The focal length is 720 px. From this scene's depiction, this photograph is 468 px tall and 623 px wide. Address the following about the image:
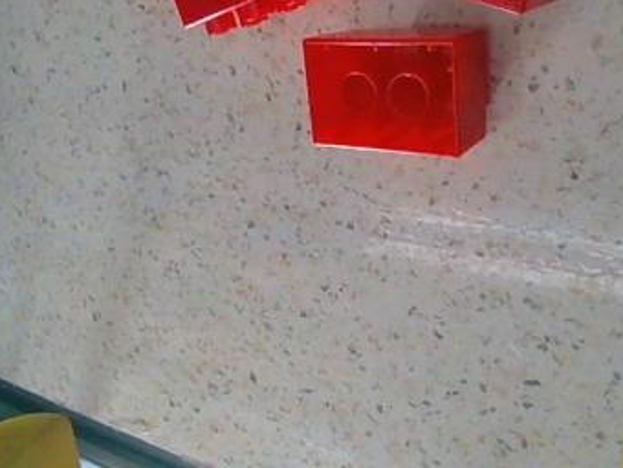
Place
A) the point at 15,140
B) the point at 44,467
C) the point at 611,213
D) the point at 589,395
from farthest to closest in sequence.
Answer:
1. the point at 15,140
2. the point at 589,395
3. the point at 611,213
4. the point at 44,467

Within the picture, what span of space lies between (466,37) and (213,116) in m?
0.114

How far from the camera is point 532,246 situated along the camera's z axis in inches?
8.35

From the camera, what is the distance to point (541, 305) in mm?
218

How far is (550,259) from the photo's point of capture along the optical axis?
8.27 inches

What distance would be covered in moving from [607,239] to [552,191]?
0.020 m

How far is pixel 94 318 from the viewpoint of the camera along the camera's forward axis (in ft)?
1.195

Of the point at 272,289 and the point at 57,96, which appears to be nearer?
the point at 272,289

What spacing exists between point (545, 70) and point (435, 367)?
0.111 m

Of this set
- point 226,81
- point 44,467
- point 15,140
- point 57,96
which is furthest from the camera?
point 15,140

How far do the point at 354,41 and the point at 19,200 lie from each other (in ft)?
0.776

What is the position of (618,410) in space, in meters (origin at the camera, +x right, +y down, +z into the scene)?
(0.093, 0.053, 0.216)

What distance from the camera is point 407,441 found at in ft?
0.894

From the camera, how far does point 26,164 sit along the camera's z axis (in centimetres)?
34.9

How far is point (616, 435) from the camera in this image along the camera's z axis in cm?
22.1

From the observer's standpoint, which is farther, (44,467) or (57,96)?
(57,96)

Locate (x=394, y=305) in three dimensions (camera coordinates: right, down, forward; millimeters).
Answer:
(29, 24, 251)

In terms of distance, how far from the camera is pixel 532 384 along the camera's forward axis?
23.1 cm

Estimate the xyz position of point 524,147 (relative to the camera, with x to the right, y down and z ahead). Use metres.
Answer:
(0.061, -0.025, 0.201)

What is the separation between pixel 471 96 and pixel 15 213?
0.268 metres

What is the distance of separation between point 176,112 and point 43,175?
0.339 ft

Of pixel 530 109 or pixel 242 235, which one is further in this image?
pixel 242 235

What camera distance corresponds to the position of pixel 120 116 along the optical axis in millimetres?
297
